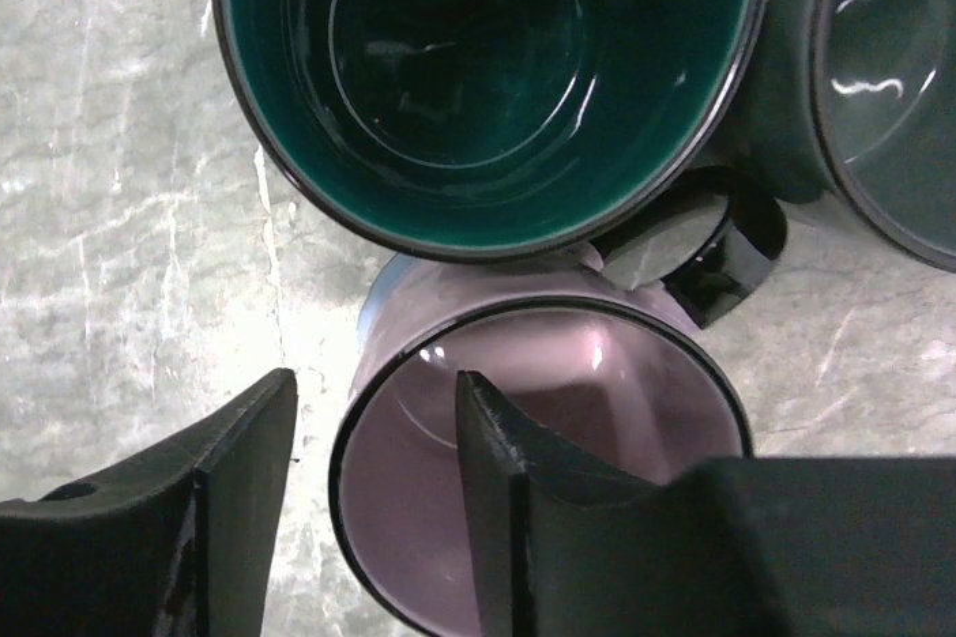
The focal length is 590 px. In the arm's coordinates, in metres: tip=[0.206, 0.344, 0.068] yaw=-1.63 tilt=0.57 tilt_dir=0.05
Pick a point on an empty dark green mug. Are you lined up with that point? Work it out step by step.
Empty dark green mug: at (492, 106)
Spot straight below the gripper: (376, 381)
Error right in the picture ≈ 0.030 m
Error up in the picture ≈ 0.067 m
Picture right, in the arm's axes = (cos(yaw), sin(yaw)) = (cos(-1.63), sin(-1.63)) = (-0.059, -0.998)
Picture up, in the arm's axes = (-sin(yaw), cos(yaw)) = (0.998, -0.059)
Move = error right * picture right + error up * picture up = 0.030 * (-0.059, -0.998) + 0.067 * (0.998, -0.059) = (0.065, -0.034) m
Goal = tip + move = (0.206, 0.344) + (0.065, -0.034) = (0.271, 0.310) m
Distance to move = sqrt(0.065^2 + (-0.034)^2) = 0.073 m
Lined up (within 0.02 m)? 0.073 >= 0.02, so no
